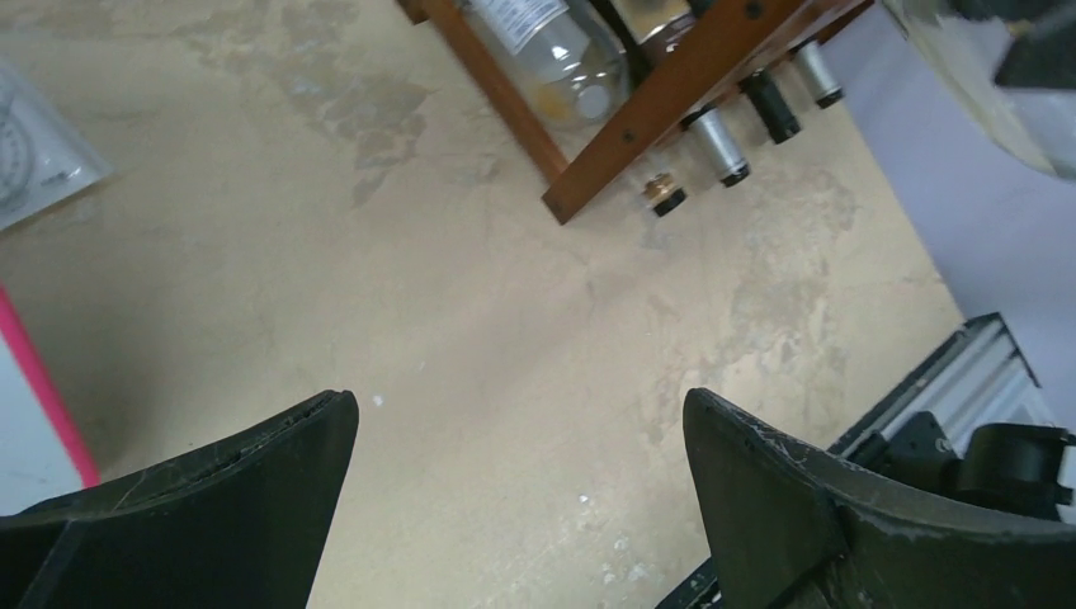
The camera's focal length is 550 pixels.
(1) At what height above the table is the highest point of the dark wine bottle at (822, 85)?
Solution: 4.6 cm
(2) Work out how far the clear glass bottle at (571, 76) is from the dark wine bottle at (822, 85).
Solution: 32.3 cm
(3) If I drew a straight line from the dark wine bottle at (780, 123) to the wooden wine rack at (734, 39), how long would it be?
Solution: 31.7 cm
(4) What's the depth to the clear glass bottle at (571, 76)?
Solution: 41.7 cm
